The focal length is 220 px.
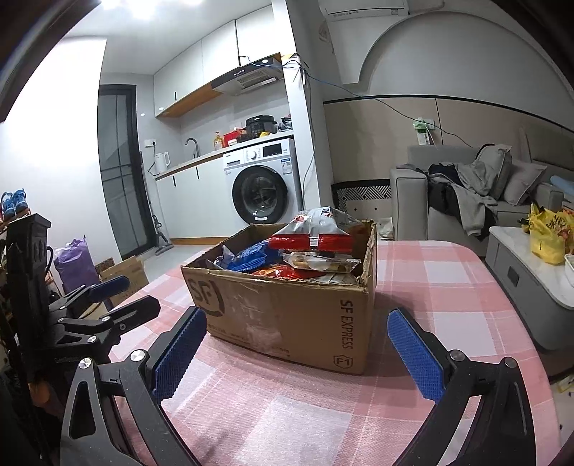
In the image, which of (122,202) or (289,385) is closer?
(289,385)

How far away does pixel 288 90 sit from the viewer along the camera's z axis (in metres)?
1.31

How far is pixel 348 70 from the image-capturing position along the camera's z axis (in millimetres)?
1491

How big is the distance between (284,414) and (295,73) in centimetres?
178.7

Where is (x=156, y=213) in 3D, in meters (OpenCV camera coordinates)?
(-1.697, -0.422, 2.226)

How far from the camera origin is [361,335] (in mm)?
152

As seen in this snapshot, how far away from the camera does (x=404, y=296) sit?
271 mm

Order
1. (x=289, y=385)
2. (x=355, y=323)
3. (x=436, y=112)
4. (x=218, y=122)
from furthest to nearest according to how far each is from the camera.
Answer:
(x=218, y=122) → (x=436, y=112) → (x=289, y=385) → (x=355, y=323)

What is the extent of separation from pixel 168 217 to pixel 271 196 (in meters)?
1.49

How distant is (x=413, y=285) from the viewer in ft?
0.95

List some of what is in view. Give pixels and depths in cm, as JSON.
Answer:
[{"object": "box", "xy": [287, 316], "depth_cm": 17.4}]

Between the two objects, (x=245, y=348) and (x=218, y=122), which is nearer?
(x=245, y=348)

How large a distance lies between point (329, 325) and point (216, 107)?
277.7 centimetres

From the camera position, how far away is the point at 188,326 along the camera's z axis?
8.4 cm

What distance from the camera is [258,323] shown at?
0.20 meters

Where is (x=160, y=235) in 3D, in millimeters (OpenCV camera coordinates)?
(-1652, -156, 2283)

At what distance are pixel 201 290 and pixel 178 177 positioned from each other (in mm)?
2312

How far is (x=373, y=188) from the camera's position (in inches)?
74.86
